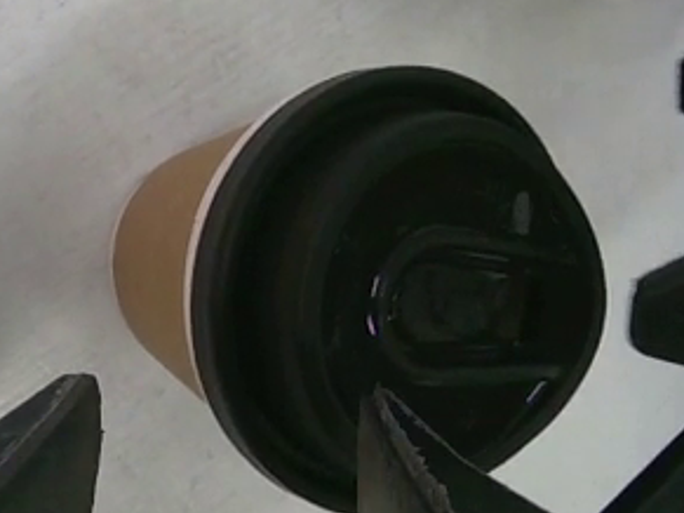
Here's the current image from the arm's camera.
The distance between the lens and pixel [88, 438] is 0.141 metres.
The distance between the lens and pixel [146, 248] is 0.216 metres.
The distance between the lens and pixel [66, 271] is 0.244 metres.
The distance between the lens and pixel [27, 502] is 0.104 metres.
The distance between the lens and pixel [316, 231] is 0.156 metres.
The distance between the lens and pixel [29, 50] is 0.236 metres.
